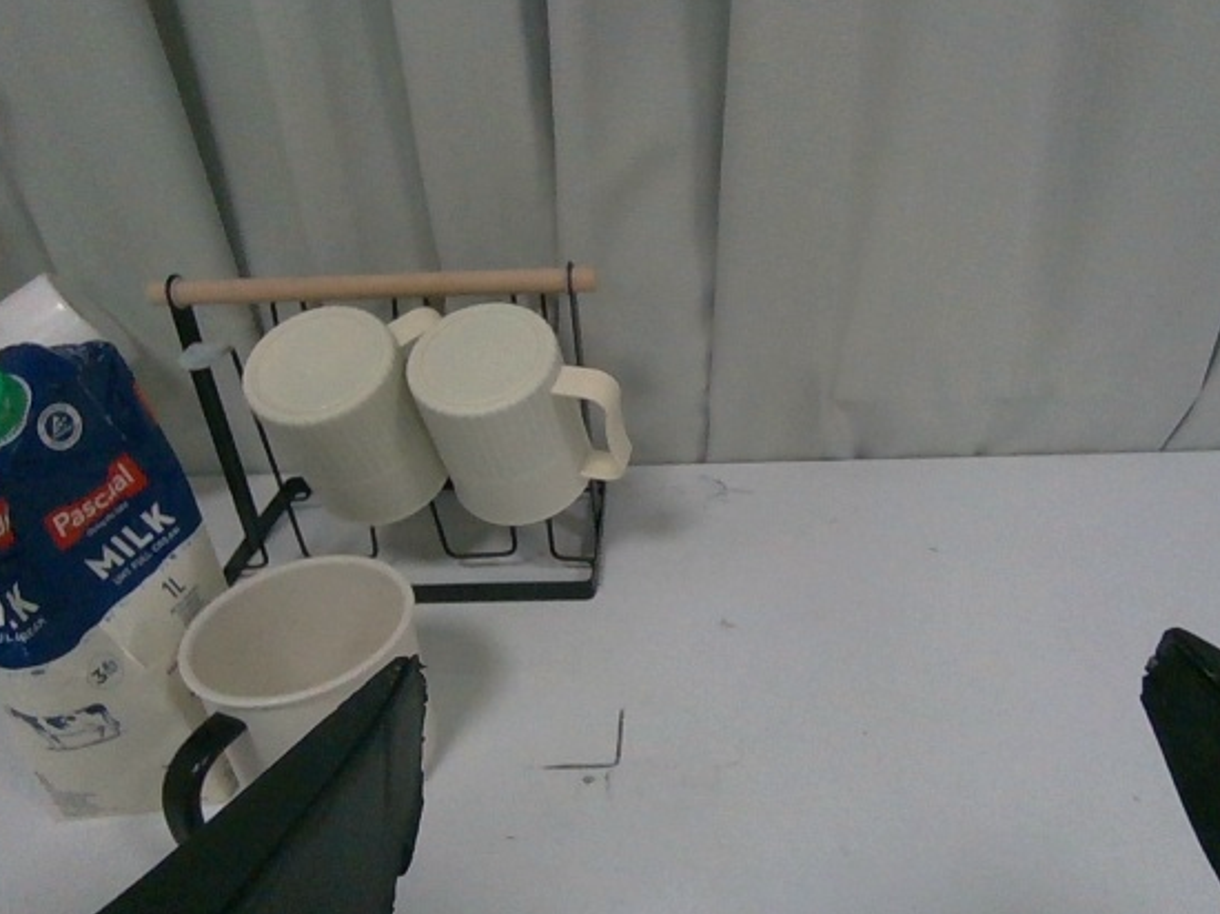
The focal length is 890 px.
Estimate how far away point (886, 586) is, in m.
0.521
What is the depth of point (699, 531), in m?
0.573
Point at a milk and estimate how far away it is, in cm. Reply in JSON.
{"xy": [74, 564], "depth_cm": 32.8}
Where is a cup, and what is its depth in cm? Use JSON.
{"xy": [291, 655], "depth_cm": 42.1}
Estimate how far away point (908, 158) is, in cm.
50.0
